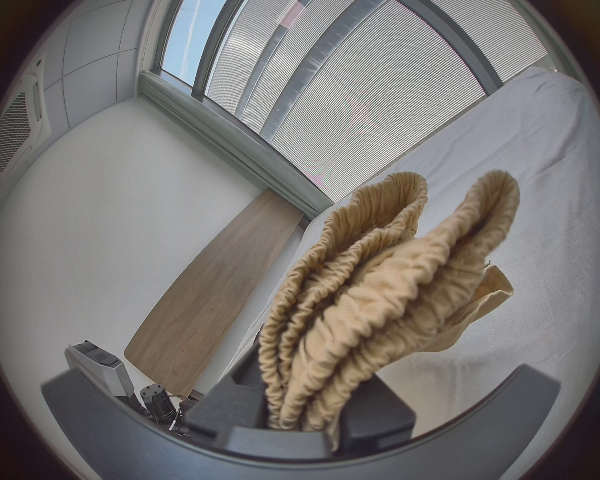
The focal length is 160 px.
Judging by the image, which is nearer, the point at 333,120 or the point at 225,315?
the point at 225,315

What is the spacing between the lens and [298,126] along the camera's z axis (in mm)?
1001

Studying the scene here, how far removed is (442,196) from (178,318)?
3.875 feet

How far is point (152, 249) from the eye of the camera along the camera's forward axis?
2.471 feet

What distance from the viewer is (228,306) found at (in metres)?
0.819

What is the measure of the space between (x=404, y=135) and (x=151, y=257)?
166.0cm

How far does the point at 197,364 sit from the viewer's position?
0.605m

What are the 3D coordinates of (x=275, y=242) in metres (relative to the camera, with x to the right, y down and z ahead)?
(-0.170, 0.012, 1.148)

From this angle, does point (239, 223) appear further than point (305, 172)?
No

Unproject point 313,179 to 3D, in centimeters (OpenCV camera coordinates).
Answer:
(11.4, -48.3, 125.1)

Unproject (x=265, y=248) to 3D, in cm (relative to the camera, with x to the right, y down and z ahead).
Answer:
(-23.0, 5.4, 109.0)

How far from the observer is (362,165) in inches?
39.80

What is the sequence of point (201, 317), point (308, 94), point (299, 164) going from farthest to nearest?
point (299, 164) > point (308, 94) > point (201, 317)

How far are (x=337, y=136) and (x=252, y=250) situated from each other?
94.8cm

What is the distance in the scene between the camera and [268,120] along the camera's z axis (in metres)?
1.048

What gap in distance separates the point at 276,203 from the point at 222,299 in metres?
0.820

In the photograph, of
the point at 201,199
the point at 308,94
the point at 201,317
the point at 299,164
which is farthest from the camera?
the point at 299,164

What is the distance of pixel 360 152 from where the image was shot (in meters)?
0.961

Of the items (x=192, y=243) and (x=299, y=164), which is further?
(x=299, y=164)

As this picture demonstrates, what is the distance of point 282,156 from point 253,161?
9.26 inches

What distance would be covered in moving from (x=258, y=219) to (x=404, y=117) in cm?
116.2

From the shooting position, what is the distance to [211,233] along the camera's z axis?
100.0cm

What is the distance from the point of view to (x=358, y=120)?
0.824 metres
